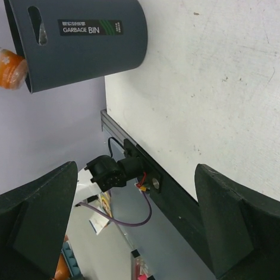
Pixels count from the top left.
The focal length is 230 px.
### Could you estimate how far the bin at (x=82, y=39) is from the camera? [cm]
About 41 centimetres.

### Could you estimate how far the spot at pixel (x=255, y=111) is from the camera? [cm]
31 centimetres.

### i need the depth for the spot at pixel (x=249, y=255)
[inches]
3 inches.

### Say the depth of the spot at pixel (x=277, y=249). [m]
Around 0.06 metres.

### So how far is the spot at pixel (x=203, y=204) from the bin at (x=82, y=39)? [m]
Best guess: 0.38 metres.

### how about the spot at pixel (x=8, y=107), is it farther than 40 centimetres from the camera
yes

